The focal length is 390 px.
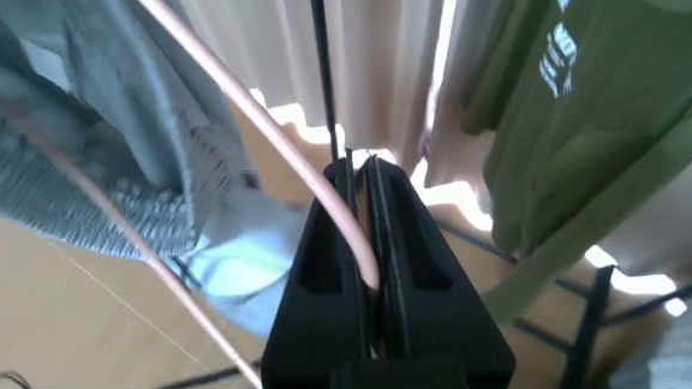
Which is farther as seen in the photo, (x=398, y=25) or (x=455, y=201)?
(x=455, y=201)

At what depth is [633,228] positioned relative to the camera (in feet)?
3.17

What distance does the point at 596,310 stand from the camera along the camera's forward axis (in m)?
1.03

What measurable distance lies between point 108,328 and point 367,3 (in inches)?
43.53

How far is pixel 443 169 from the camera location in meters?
1.16

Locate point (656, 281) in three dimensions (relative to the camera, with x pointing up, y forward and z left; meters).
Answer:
(-0.220, 1.017, -0.785)

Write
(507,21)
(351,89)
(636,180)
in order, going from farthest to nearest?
(351,89) > (507,21) > (636,180)

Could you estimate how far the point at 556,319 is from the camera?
3.420ft

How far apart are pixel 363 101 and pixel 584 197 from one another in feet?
2.33

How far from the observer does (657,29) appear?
29.4 centimetres

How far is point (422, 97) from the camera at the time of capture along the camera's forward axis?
36.34 inches

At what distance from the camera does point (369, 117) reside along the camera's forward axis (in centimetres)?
107.0

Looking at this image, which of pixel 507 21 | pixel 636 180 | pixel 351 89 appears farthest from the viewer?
pixel 351 89

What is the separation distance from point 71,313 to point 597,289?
4.869 ft

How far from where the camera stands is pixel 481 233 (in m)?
1.16

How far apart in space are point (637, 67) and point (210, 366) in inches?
43.25

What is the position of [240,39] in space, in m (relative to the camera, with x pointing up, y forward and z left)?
(0.406, 1.006, 0.274)

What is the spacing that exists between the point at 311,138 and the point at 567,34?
0.97 metres

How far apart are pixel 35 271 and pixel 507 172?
54.54 inches

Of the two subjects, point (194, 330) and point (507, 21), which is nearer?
point (507, 21)

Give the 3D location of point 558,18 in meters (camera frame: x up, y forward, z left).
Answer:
(0.210, 0.470, -0.253)

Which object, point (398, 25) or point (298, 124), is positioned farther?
point (298, 124)

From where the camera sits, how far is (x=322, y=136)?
131.1cm
